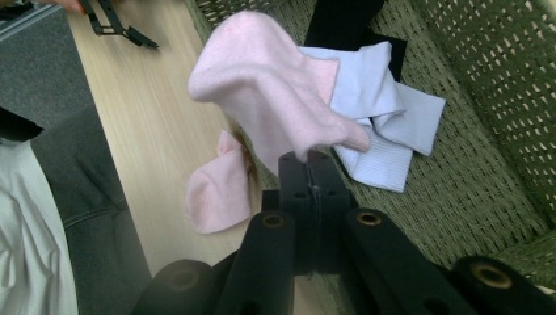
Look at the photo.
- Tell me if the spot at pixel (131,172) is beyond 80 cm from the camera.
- No
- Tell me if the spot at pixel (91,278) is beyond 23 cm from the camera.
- Yes
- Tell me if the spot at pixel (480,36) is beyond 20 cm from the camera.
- Yes
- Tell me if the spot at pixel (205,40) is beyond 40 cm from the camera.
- No
